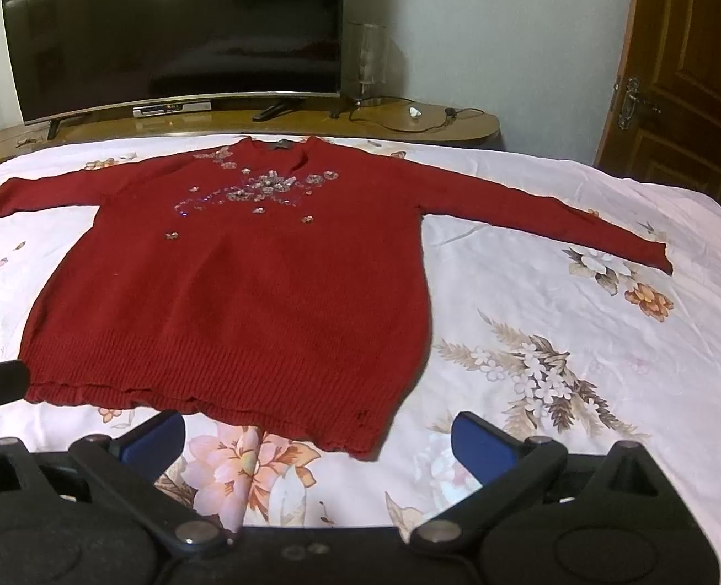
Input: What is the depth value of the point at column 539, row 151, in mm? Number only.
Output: 1375
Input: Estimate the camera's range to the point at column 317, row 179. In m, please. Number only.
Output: 0.578
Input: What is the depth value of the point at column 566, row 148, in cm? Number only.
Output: 135.0
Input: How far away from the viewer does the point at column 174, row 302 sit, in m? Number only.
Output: 0.363
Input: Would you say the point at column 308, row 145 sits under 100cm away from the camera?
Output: Yes
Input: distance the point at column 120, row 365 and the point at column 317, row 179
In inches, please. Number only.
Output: 15.0
